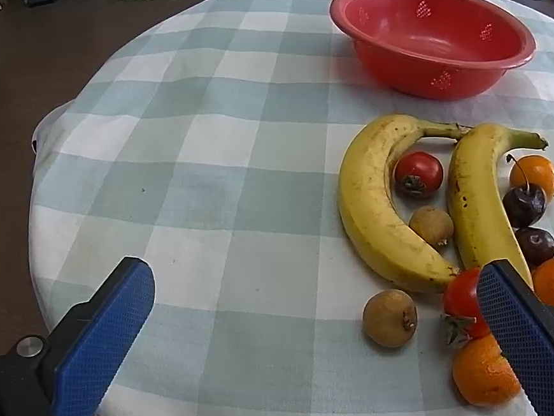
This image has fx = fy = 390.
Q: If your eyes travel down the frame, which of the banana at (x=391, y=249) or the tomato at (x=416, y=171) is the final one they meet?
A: the banana
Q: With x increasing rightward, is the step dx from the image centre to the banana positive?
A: yes
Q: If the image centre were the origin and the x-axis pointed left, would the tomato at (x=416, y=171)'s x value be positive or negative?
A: negative
